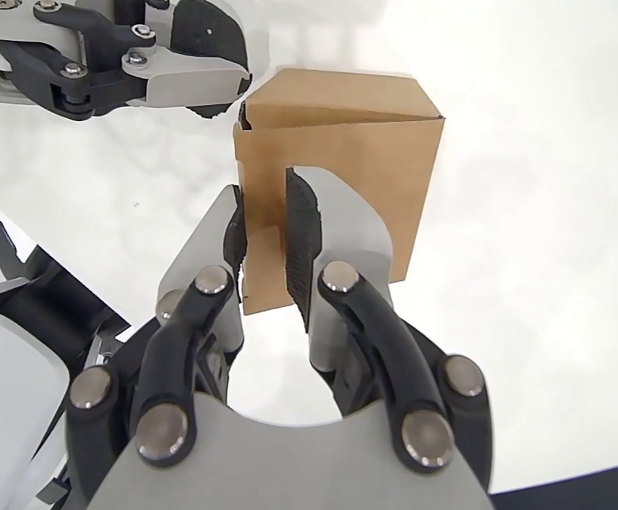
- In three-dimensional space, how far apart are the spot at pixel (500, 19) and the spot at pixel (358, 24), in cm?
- 7.6 cm
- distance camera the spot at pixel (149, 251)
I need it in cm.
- Approximately 31.2 cm.
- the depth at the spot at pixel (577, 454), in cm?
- Its depth is about 37.4 cm.
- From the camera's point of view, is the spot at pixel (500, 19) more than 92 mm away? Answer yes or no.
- yes
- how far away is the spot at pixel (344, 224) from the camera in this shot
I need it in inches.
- 3.8 in from the camera.
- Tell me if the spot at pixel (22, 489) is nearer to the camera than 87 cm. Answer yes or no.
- yes
